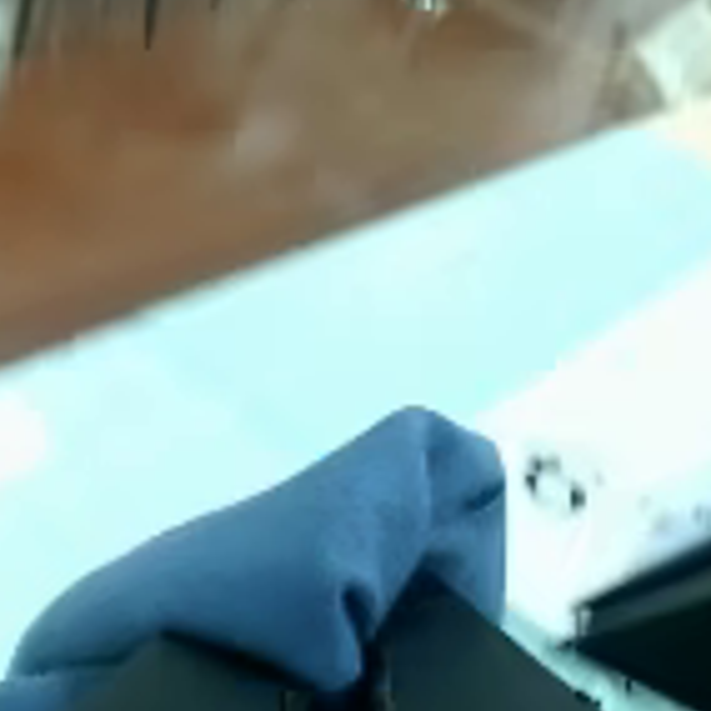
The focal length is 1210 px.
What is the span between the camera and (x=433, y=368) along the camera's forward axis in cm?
113.9

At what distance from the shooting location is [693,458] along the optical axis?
1.147m

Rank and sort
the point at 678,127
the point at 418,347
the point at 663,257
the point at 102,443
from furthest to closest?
the point at 678,127 → the point at 663,257 → the point at 418,347 → the point at 102,443

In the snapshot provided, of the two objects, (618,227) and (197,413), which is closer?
(197,413)

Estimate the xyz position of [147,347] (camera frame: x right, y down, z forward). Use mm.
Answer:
(-177, -6, 1027)

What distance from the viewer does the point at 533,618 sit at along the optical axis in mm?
908

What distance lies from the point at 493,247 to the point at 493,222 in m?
0.061

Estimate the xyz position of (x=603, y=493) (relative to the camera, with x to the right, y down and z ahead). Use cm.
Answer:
(21.9, 12.2, 106.1)

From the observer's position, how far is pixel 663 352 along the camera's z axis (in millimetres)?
1298

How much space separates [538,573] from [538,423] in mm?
203

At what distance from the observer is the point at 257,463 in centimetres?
95.3

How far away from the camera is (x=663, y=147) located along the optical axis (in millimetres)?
1788

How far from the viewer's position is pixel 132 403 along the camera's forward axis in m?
0.963

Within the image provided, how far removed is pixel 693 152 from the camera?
71.43 inches

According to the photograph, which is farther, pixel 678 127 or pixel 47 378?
pixel 678 127

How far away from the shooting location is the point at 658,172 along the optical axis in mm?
1710

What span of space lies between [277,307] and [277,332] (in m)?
0.041

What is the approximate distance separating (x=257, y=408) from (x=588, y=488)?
301 mm

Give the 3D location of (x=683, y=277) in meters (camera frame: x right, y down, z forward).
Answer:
(0.398, -0.094, 1.463)

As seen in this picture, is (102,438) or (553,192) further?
(553,192)

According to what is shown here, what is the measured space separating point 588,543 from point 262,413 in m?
0.292

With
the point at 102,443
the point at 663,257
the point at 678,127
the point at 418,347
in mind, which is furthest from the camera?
the point at 678,127

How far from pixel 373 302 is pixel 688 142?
0.854 m
